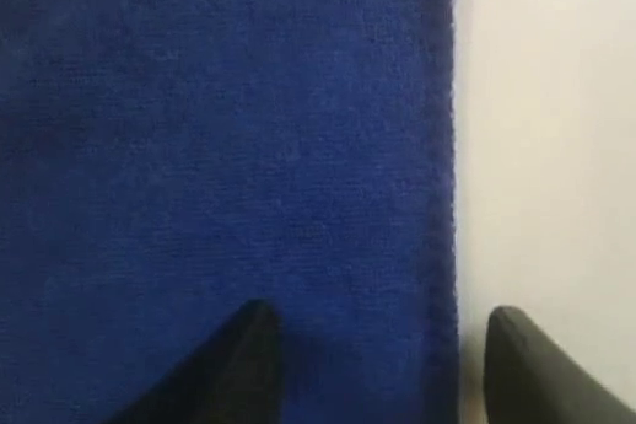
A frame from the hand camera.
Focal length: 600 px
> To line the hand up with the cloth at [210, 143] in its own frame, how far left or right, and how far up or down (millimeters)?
34 to the left and 38 up
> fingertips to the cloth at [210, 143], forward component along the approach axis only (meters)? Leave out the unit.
0.018
